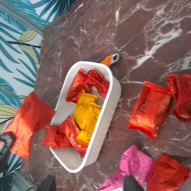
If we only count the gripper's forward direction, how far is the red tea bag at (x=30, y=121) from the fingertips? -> 10.8 cm
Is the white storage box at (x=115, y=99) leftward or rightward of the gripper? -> right
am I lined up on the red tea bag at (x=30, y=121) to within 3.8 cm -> no
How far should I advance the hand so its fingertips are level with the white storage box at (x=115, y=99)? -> 20.5 cm
